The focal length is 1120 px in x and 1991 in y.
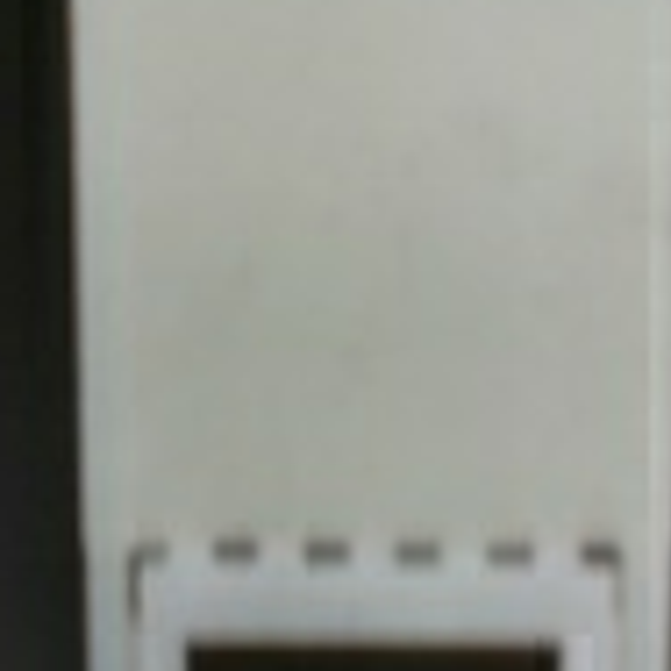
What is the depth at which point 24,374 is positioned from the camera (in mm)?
94

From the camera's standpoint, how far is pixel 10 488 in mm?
95

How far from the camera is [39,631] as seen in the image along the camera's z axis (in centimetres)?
9.7

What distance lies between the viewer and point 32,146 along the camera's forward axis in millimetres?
92

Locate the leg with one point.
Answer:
[360, 231]

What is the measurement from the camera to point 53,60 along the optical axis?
0.092m

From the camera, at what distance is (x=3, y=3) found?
3.57 inches

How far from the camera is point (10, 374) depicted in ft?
0.309

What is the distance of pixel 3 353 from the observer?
94 millimetres
